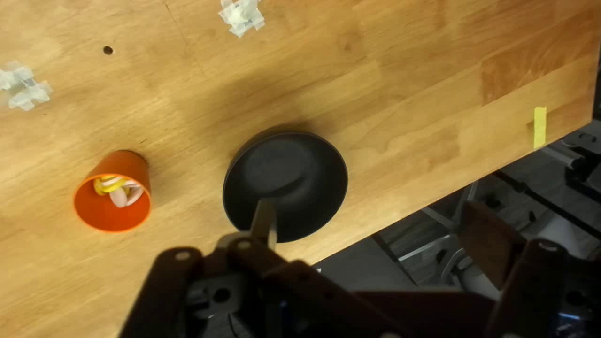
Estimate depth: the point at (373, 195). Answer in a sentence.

The distance between the lens and the point at (373, 195) is 0.585 m.

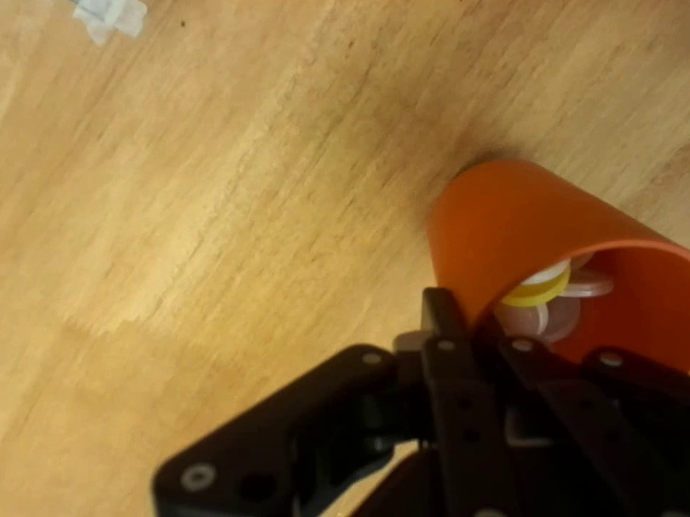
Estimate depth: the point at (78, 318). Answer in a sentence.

The distance between the lens and the point at (78, 318) is 0.248 m.

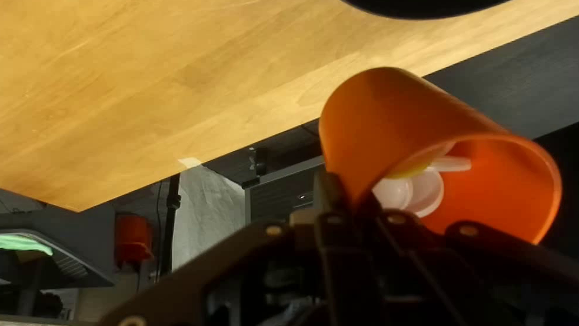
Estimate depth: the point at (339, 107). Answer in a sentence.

The distance between the lens and the point at (339, 107) is 0.191 m.

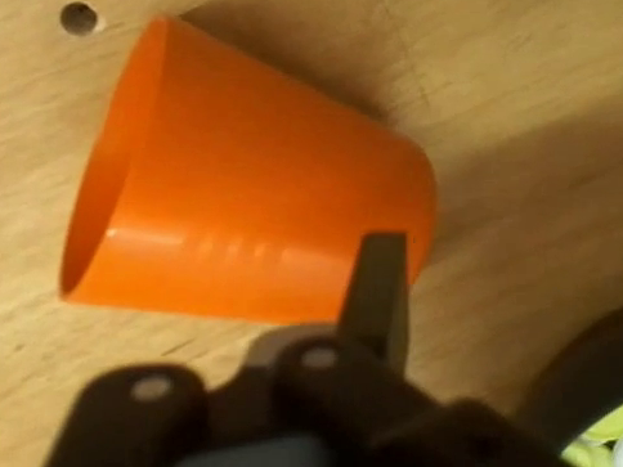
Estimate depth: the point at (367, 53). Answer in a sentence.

The distance between the lens and the point at (367, 53) is 0.282 m.

